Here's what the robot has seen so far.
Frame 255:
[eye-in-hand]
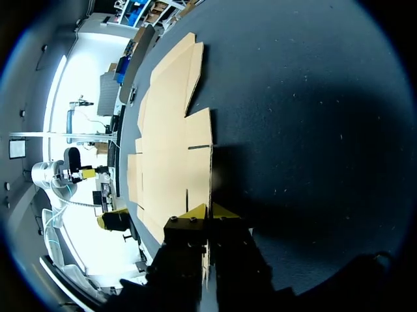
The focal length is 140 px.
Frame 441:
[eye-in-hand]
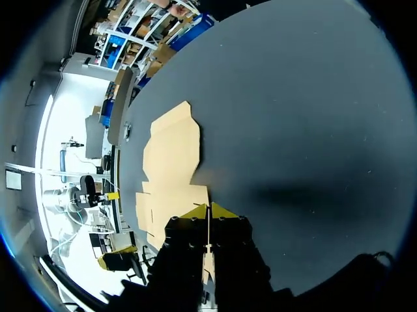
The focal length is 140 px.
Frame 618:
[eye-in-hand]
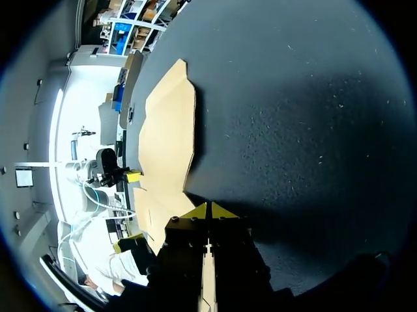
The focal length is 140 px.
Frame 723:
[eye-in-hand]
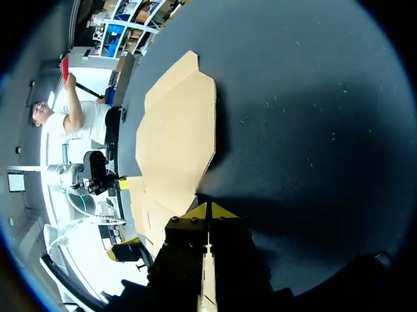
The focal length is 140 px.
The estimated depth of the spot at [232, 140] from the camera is 0.108 meters.
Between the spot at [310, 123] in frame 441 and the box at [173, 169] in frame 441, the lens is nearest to the spot at [310, 123] in frame 441.
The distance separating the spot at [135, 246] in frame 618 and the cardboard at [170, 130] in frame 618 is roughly 2.909 meters.
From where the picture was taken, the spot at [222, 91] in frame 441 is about 0.224 meters away.
